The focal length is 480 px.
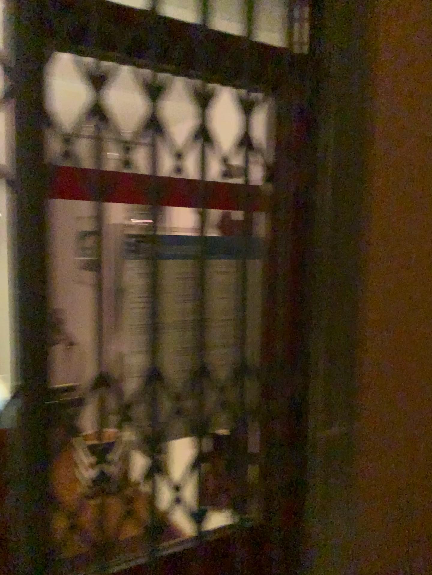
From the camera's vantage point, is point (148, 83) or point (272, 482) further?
point (148, 83)

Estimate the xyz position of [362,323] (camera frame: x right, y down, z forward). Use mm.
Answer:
(440, 127, 1438)

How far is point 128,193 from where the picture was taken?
117cm

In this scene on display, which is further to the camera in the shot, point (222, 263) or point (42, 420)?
point (222, 263)

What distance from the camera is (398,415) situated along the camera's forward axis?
5.20 feet

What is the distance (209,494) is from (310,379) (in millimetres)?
446

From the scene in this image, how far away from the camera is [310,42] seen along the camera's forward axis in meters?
1.42

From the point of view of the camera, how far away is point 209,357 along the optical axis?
4.66 ft

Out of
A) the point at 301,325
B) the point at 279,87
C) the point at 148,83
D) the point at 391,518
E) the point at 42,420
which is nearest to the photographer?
the point at 42,420

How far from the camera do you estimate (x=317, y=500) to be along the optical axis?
58.8 inches

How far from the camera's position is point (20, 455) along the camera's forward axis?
1115 mm

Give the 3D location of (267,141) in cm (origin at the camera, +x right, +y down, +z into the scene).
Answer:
(15, -40, 136)

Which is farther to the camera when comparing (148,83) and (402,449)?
(148,83)

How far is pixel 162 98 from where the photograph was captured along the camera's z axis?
191cm

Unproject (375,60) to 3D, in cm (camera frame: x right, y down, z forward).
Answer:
(46, -64, 138)

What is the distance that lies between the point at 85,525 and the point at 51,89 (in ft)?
3.20

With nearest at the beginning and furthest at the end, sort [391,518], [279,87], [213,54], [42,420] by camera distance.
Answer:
[42,420] → [213,54] → [279,87] → [391,518]

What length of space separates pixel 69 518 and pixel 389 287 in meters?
1.11

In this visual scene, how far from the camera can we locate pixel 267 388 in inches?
55.8

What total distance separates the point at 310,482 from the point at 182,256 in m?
0.82

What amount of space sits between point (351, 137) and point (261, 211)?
0.33 metres

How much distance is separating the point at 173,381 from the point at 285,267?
48cm

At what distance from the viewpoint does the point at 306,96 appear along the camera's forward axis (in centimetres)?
140
